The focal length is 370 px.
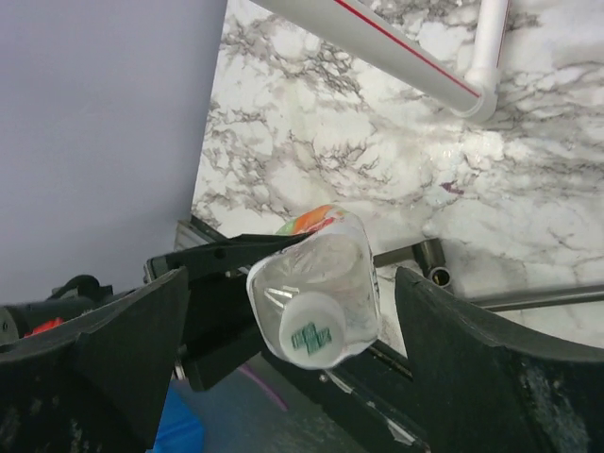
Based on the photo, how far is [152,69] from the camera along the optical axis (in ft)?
2.210

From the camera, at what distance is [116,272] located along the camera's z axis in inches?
29.83

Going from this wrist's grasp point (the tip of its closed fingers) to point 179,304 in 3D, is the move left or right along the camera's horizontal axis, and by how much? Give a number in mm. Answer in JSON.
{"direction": "left", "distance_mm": 41}

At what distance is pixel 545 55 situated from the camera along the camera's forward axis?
1.117 feet

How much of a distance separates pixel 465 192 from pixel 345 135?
182mm

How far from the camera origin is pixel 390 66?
238mm

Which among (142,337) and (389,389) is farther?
(389,389)

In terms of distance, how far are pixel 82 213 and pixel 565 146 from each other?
28.81 inches

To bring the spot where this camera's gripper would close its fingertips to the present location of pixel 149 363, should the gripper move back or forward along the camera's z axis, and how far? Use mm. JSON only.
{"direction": "back", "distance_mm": 38}

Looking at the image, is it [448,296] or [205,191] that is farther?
[205,191]

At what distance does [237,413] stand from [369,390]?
324 millimetres

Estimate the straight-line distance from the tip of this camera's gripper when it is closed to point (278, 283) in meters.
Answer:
0.058

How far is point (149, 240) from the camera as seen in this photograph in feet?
2.573

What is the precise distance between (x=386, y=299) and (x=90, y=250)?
57.0 centimetres

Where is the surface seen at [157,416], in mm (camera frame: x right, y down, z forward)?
(-47, 59, 116)

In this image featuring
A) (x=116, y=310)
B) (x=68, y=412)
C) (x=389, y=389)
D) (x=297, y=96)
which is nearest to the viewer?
(x=68, y=412)

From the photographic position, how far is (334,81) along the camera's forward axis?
51.5 cm

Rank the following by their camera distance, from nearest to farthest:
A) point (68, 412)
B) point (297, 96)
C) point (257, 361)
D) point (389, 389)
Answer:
1. point (68, 412)
2. point (389, 389)
3. point (297, 96)
4. point (257, 361)

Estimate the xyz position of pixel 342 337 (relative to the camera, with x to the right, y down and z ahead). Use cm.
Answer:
(1.6, 4.7, 16.2)

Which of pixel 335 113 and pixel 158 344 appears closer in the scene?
pixel 158 344

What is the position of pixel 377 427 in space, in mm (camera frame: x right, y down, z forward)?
(95, 257, 477)

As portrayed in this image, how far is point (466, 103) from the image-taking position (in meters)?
0.328

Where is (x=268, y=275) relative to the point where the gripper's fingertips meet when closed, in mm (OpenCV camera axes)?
(-15, 7, 61)

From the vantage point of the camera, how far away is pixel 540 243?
1.142 ft

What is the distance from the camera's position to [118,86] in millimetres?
645

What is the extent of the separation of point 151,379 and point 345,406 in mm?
460
